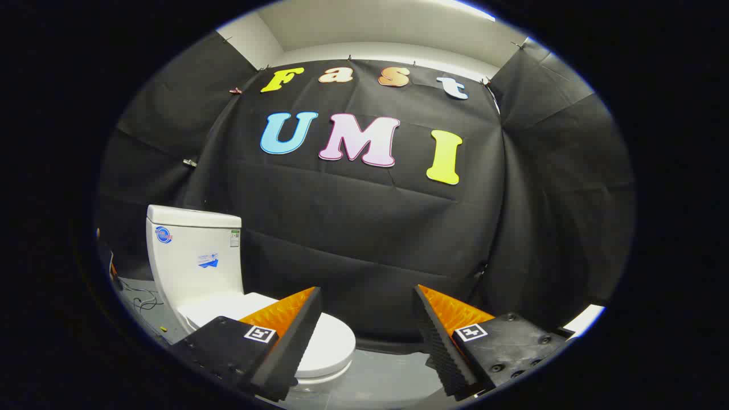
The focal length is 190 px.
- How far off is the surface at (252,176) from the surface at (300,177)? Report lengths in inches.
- The distance is about 12.1 inches.
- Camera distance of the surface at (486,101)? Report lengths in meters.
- Its depth is about 0.829 meters.
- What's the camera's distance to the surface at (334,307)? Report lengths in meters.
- Roughly 0.712 meters from the viewpoint.
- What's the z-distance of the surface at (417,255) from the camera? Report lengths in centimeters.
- Close to 73.2 centimeters.
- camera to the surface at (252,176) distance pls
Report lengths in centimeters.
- Looks like 84.1 centimeters.
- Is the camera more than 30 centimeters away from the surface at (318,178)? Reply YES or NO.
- YES.
